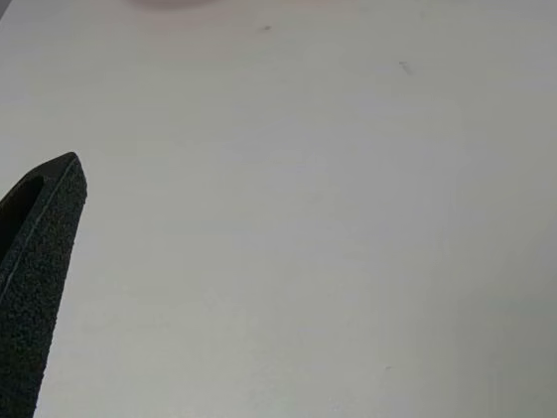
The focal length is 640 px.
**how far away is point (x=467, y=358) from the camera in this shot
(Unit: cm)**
23.2 centimeters.

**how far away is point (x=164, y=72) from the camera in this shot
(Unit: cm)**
42.2 centimeters.

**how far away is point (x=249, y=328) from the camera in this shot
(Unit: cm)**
26.8 centimeters.

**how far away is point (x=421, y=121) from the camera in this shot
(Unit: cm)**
32.5 centimeters.

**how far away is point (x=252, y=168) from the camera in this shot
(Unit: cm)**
33.5 centimeters.

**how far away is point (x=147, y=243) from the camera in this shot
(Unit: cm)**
31.7 centimeters.

